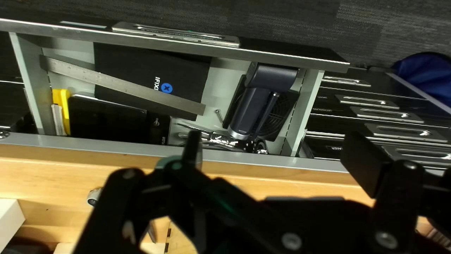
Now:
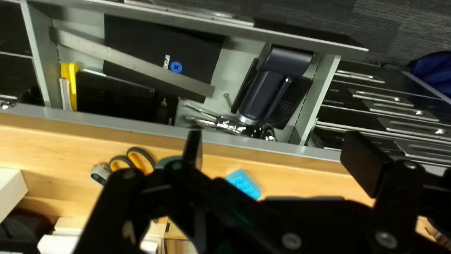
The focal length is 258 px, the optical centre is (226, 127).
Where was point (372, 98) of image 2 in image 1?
[359, 103]
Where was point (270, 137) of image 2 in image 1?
[262, 150]
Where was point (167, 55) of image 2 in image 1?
[157, 77]
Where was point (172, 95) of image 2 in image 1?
[164, 115]
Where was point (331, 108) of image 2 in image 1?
[320, 116]
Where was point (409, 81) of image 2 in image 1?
[394, 82]
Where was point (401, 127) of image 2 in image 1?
[388, 132]
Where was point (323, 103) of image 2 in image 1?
[312, 112]
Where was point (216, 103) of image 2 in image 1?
[208, 120]
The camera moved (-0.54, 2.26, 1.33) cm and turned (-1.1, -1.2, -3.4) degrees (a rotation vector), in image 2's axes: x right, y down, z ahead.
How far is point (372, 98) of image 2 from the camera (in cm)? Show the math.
In image 1: (359, 103)
Lens distortion: small
With the camera's turn undone = (359, 103) rotated by (1.1, 1.2, 3.4) degrees = (368, 106)
Disparity in y = 106 - 98 = 8 px, too small to triangulate
Estimated depth ≈ 82.3 cm
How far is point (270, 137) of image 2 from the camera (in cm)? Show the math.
In image 1: (262, 150)
Lens distortion: small
With the camera's turn undone = (262, 150) rotated by (1.1, 1.2, 3.4) degrees = (266, 147)
Disparity in y = 147 - 137 = 10 px
Pixels from centre = 147 - 127 = 20 px
Depth = (focal length · move down - pixels from centre · move ahead) / disparity = (258 · 2.26 - 20 · 1.33) / 10 = (583.08 - 26.6) / 10 = 556.48 / 10 = 55.6 cm
